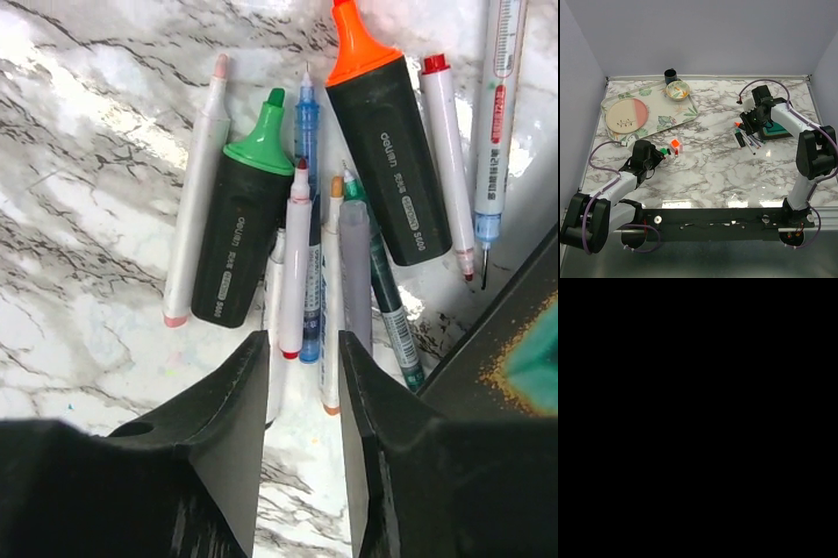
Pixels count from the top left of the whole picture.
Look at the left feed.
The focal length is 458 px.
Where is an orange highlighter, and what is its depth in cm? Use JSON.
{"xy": [383, 152], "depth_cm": 15.8}
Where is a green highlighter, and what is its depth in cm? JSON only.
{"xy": [243, 227], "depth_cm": 17.3}
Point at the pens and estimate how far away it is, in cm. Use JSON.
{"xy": [314, 267], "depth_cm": 18.6}
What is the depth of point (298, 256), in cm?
17.8
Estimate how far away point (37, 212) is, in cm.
19.0
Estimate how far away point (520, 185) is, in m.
0.173
